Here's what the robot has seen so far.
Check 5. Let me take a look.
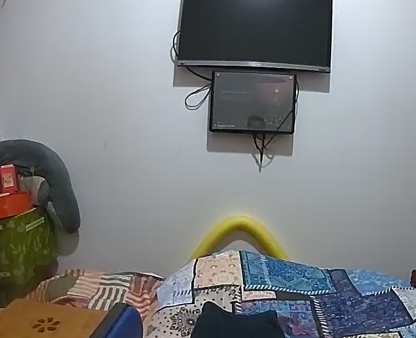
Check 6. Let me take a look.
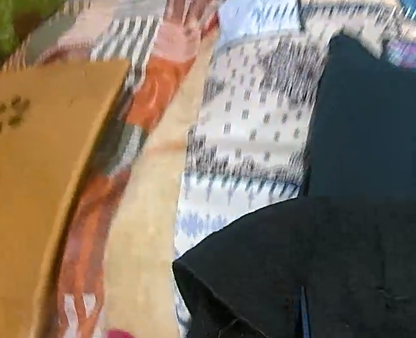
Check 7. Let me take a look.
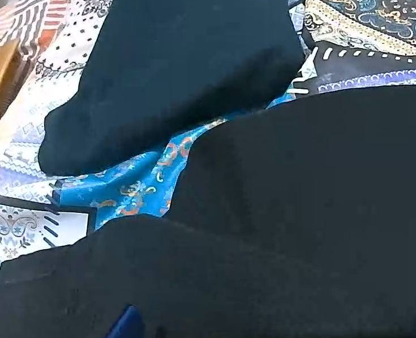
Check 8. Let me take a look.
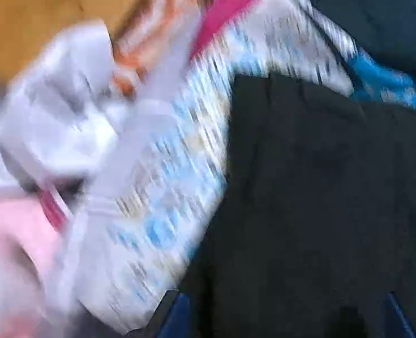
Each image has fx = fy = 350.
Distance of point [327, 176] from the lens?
0.19 m
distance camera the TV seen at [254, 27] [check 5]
1.56 m
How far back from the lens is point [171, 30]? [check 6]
0.63 m
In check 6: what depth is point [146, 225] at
0.27 m
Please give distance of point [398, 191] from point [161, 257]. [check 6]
0.19 m
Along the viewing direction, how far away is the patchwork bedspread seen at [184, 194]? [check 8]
0.19 m
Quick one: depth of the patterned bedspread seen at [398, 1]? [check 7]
0.25 m
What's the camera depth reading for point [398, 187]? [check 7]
0.13 m
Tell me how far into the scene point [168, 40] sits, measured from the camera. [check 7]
0.32 m
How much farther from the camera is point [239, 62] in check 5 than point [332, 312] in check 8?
1.43 m
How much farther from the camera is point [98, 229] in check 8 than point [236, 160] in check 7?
0.03 m
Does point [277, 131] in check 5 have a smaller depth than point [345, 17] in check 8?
no
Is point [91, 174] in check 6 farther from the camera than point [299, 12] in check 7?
yes
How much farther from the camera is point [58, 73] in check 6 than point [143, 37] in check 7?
0.14 m
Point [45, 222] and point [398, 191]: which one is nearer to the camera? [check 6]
point [398, 191]
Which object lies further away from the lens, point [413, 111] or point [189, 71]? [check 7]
point [189, 71]
